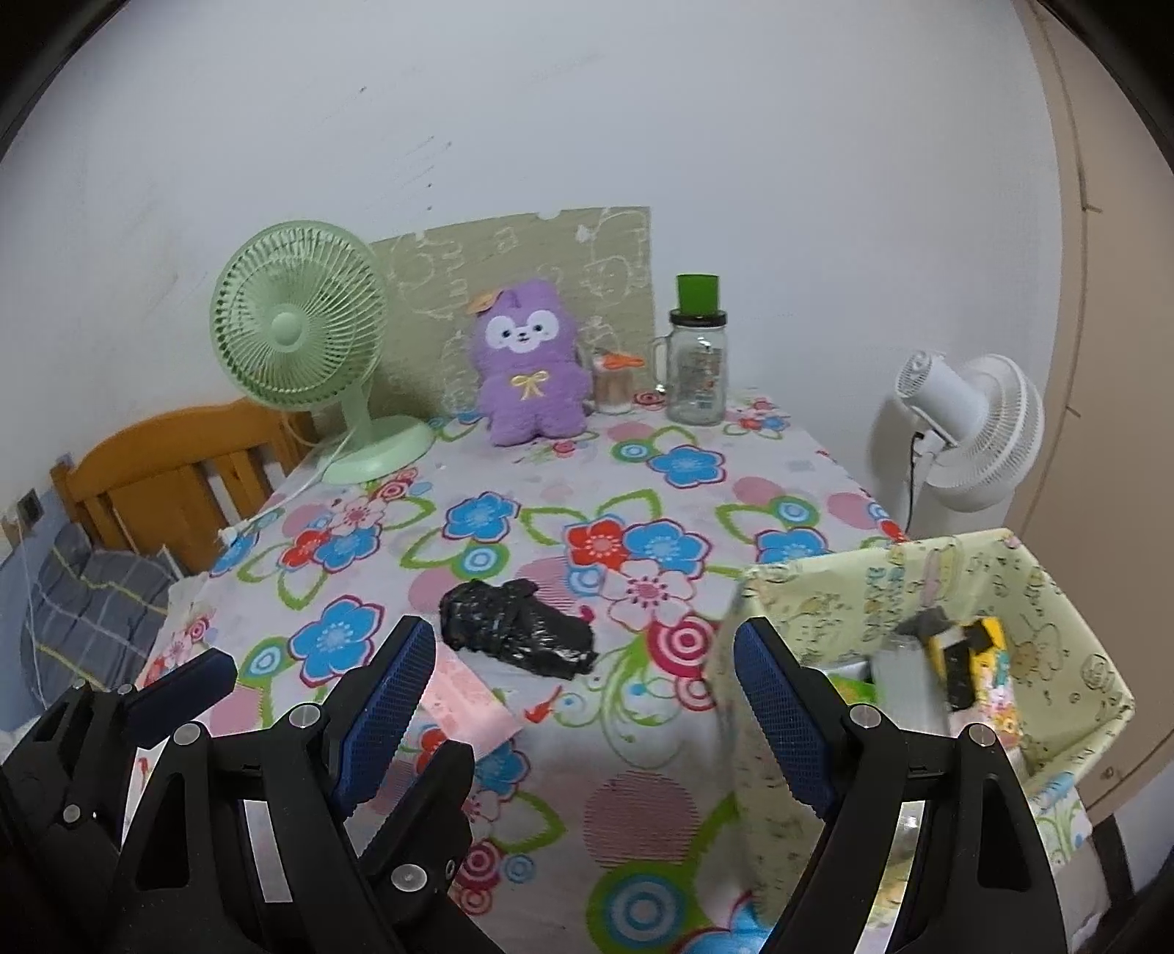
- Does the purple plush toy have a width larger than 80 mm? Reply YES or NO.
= YES
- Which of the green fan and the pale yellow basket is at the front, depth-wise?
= pale yellow basket
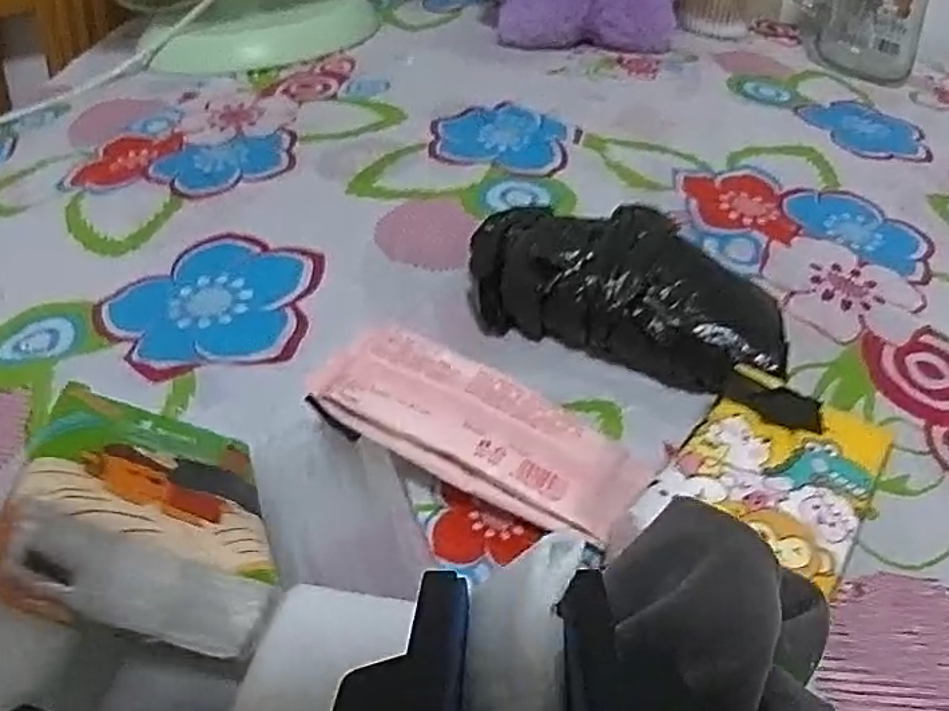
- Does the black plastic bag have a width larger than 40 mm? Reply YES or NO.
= YES
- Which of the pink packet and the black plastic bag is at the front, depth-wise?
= pink packet
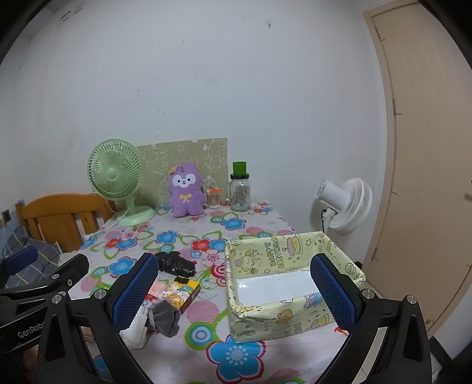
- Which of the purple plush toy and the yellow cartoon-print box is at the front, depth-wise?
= yellow cartoon-print box
